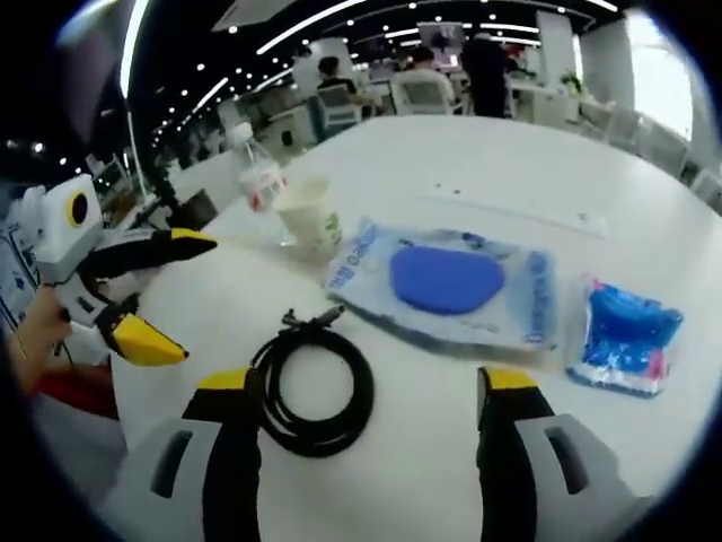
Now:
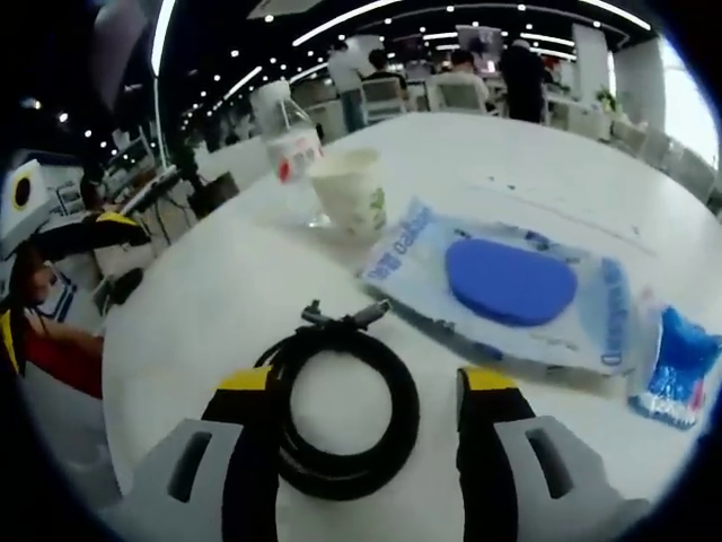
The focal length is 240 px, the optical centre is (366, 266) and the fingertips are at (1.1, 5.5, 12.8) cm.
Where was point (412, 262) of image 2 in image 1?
[363, 271]
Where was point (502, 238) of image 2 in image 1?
[441, 243]
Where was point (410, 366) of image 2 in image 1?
[365, 352]
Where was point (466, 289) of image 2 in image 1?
[406, 290]
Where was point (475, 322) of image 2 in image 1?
[412, 315]
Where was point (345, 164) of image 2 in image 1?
[303, 196]
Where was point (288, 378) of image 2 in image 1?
[276, 370]
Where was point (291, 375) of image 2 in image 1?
[278, 367]
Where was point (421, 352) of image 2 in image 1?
[373, 341]
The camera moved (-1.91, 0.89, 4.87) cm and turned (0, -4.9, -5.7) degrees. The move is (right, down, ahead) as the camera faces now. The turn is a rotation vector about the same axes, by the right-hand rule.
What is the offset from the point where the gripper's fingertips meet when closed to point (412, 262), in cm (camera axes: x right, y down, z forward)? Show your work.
In image 1: (363, 271)
Lens distortion: small
Corrected for the turn = (363, 271) rotated by (0, 4.9, 5.7) degrees = (383, 272)
Disparity in x = 383 - 412 = -29 px
Pixels from centre = 383 - 366 = 17 px
Depth = (focal length * move right - pixels from centre * move ahead) / disparity = (240 * (-1.91) - 17 * 4.87) / (-29) = (-458.4 - 82.79) / (-29) = -541.19 / (-29) = 18.7 cm
Right of the camera = (x - centre x) * depth / focal length = (412 - 366) * 18.7 / 240 = 3.6 cm
Down from the camera = (y - centre y) * depth / focal length = (262 - 266) * 18.7 / 240 = -0.3 cm
Offset = (right, down, depth) - fingertips = (3.6, -0.3, 18.7) - (1.1, 5.5, 12.8) = (2.5, -5.8, 5.9) cm
Would closing now pinch that exact spot? no
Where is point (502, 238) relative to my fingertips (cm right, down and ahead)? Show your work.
In image 1: (441, 243)
Lens distortion: too large to triangulate
Estimated depth: about 18.7 cm
Right of the camera: about 12.1 cm
Down from the camera: about -2.4 cm
Offset = (right, down, depth) - fingertips = (12.1, -2.4, 18.7) - (1.1, 5.5, 12.8) = (11.0, -7.9, 5.9) cm
Would closing now pinch that exact spot? no
